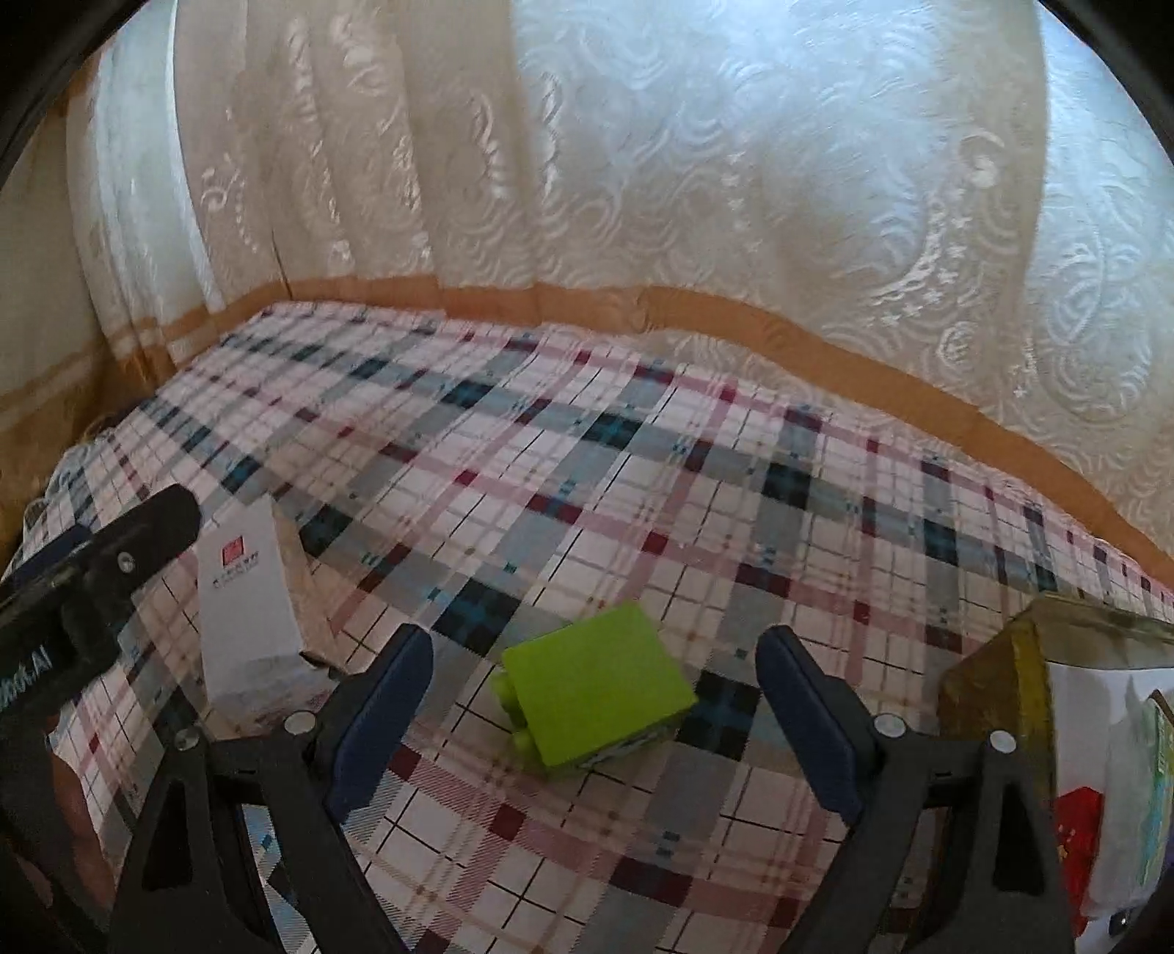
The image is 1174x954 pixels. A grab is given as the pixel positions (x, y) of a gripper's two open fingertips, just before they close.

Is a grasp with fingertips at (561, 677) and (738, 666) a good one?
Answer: No

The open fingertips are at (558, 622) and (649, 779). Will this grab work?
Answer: Yes

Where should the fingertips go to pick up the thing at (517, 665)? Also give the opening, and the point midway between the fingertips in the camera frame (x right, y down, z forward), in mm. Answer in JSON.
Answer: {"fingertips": [[547, 620], [632, 793]], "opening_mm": 57, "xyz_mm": [-2, 53, 114]}

